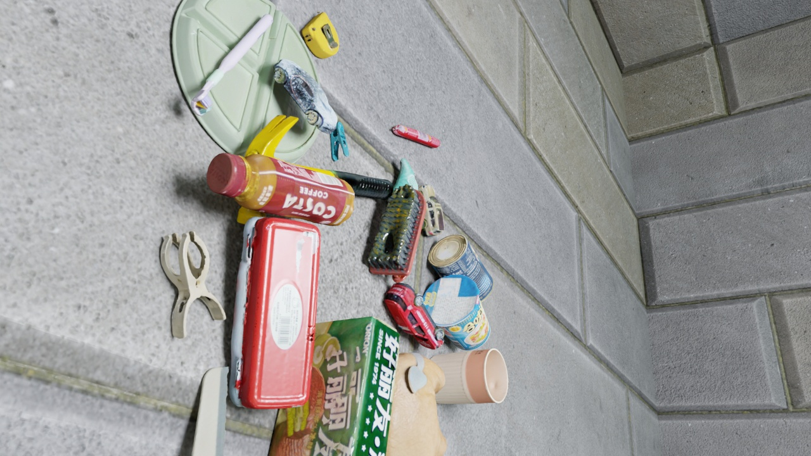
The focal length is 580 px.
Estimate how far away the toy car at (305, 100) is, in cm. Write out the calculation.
Edges: (279, 61), (335, 130)
Actual span across the line of sight ≈ 10.7 cm
Span in the image = sqrt((335 - 279)^2 + (130 - 61)^2) = 89 px
Distance from the camera = focal length * actual span / span in the image = 580 * 10.7 / 89 = 69.7 cm
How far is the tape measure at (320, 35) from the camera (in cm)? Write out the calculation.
Edges: (311, 18), (332, 56)
Actual span across the line of sight ≈ 6.1 cm
Span in the image = sqrt((332 - 311)^2 + (56 - 18)^2) = 43 px
Distance from the camera = focal length * actual span / span in the image = 580 * 6.1 / 43 = 82.3 cm
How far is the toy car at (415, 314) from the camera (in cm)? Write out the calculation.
Edges: (391, 286), (435, 349)
Actual span across the line of sight ≈ 11.5 cm
Span in the image = sqrt((435 - 391)^2 + (349 - 286)^2) = 77 px
Distance from the camera = focal length * actual span / span in the image = 580 * 11.5 / 77 = 86.6 cm
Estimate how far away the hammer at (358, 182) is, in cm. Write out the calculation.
Edges: (237, 212), (392, 184)
Actual span across the line of sight ≈ 20.5 cm
Span in the image = sqrt((392 - 237)^2 + (212 - 184)^2) = 158 px
Distance from the camera = focal length * actual span / span in the image = 580 * 20.5 / 158 = 75.3 cm
